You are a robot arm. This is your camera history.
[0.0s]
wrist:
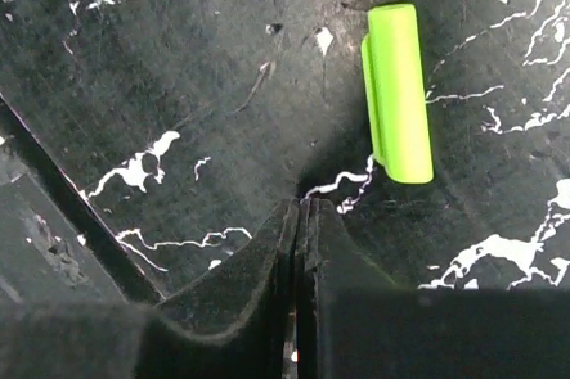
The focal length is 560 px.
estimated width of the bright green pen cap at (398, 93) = 1.5 centimetres
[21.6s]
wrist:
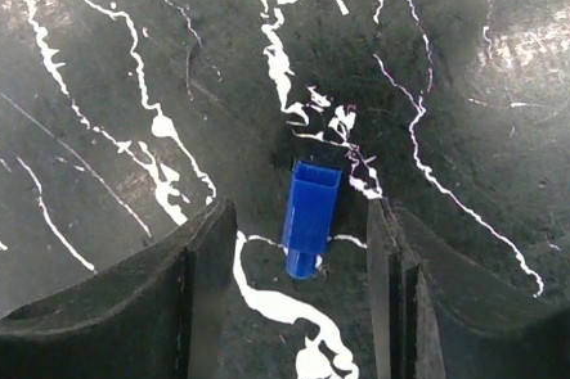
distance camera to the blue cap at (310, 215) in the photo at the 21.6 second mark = 15.7 centimetres
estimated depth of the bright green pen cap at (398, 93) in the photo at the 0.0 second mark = 12.9 centimetres
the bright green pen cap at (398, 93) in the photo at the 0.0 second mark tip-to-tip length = 4.2 centimetres
